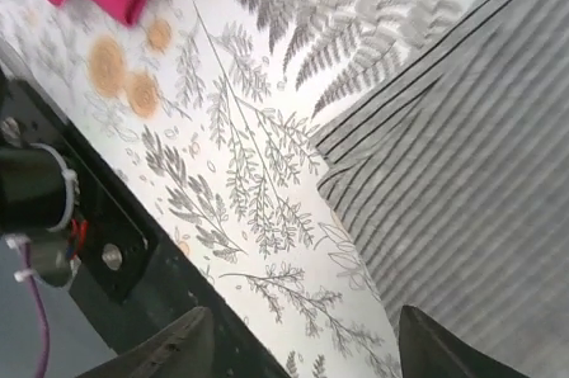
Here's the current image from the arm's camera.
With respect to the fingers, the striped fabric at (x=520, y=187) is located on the right.
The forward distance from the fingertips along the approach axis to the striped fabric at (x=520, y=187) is 7.5 centimetres.
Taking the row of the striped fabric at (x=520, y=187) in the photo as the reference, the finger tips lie below it.
